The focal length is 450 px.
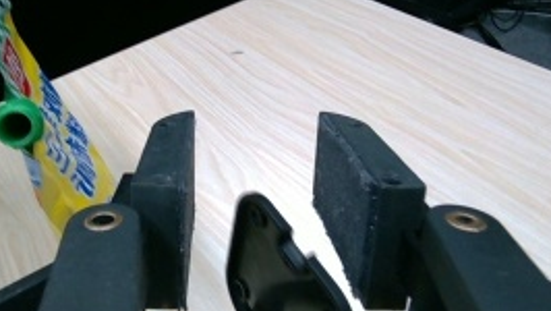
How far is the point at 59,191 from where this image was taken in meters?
0.215

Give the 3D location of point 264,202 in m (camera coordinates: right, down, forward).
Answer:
(-0.005, 0.018, 0.176)

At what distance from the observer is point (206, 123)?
17.90 inches

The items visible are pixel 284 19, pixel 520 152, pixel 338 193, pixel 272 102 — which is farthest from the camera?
pixel 284 19

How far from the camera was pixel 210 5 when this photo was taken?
147.6cm

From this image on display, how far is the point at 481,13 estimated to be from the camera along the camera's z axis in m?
1.681

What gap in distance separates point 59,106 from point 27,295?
0.223 meters

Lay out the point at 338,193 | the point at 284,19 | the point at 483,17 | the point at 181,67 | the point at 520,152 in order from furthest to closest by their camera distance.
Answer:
the point at 483,17
the point at 284,19
the point at 181,67
the point at 520,152
the point at 338,193

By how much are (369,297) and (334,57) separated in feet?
1.554

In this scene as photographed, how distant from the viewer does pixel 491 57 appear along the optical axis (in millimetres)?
527

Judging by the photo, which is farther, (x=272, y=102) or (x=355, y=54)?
(x=355, y=54)

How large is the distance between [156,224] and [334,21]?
56.0 cm

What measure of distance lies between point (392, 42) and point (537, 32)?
1434 millimetres

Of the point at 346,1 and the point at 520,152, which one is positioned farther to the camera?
the point at 346,1

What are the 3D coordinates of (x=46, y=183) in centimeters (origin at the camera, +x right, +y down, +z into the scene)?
(-11.2, 1.4, 21.0)

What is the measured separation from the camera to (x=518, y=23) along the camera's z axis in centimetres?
173.5

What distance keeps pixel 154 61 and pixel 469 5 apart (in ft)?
4.601

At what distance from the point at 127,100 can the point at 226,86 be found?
0.371ft

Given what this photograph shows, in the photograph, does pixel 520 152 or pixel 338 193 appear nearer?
pixel 338 193

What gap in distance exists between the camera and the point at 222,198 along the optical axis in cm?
38.7

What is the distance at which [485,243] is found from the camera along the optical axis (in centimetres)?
6.9

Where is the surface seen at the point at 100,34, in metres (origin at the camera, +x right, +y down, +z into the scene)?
(-0.523, -0.362, 1.270)

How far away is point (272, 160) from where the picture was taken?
1.369 ft
